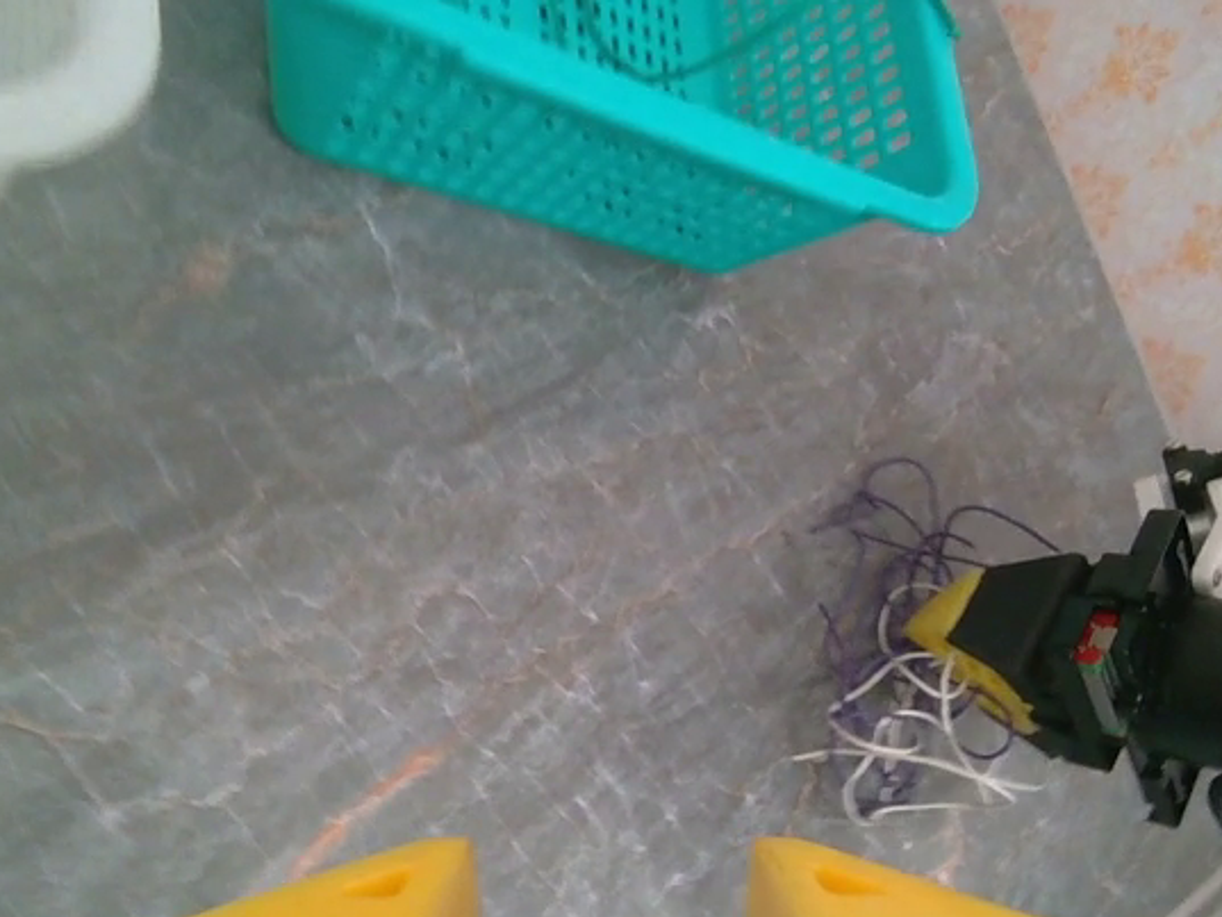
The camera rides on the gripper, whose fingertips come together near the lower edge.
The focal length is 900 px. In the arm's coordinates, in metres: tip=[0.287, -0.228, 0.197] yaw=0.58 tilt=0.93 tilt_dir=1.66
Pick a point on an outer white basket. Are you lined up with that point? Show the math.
Outer white basket: at (71, 62)
Spot straight below the gripper: (258, 870)
Error right in the image ≈ -0.072 m
Error up in the image ≈ 0.146 m
Image right, in the arm's axes = (cos(yaw), sin(yaw)) = (cos(0.58), sin(0.58)) = (0.836, 0.548)
Image up, in the arm's axes = (-sin(yaw), cos(yaw)) = (-0.548, 0.836)
Move = error right × image right + error up × image up = -0.072 × (0.836, 0.548) + 0.146 × (-0.548, 0.836) = (-0.140, 0.083) m
New position = tip + move = (0.287, -0.228) + (-0.140, 0.083) = (0.147, -0.145) m
Length of the move = √((-0.140)² + 0.083²) = 0.163 m
Lined up (within 0.02 m)? 0.163 ≥ 0.02, so no
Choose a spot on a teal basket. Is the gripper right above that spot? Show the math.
Teal basket: at (704, 135)
Spot straight below the gripper: (258, 870)
Error right in the image ≈ 0.078 m
Error up in the image ≈ 0.198 m
Image right, in the arm's axes = (cos(yaw), sin(yaw)) = (cos(0.58), sin(0.58)) = (0.836, 0.548)
Image up, in the arm's axes = (-sin(yaw), cos(yaw)) = (-0.548, 0.836)
Move = error right × image right + error up × image up = 0.078 × (0.836, 0.548) + 0.198 × (-0.548, 0.836) = (-0.043, 0.208) m
New position = tip + move = (0.287, -0.228) + (-0.043, 0.208) = (0.244, -0.020) m
Length of the move = √((-0.043)² + 0.208²) = 0.212 m
Lined up (within 0.02 m)? 0.212 ≥ 0.02, so no
